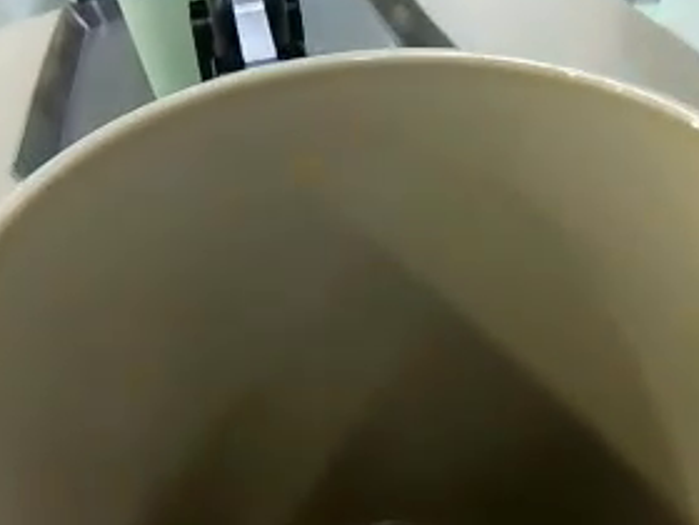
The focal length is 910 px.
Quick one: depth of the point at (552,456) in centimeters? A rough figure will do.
14

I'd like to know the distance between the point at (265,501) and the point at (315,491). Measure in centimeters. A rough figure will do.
1

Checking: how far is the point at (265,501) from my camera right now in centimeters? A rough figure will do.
15

